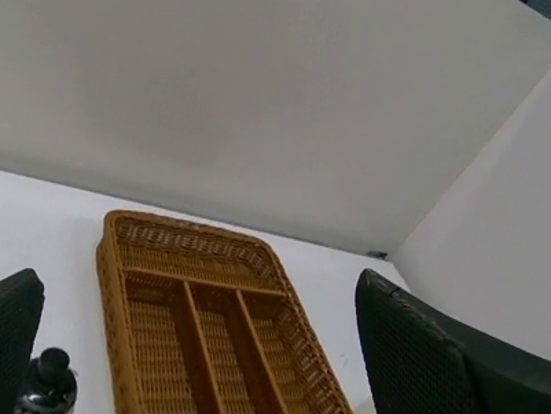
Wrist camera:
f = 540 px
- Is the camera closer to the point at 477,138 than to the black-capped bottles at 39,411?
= No.
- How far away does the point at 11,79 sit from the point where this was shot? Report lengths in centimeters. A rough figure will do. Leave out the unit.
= 73
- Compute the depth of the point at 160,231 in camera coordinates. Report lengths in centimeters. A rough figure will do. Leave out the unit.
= 81
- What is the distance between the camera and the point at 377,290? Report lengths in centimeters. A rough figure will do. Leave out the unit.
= 13
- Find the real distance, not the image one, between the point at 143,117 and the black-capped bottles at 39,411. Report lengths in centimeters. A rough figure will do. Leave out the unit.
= 52
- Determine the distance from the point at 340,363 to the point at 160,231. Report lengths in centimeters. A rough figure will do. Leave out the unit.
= 35
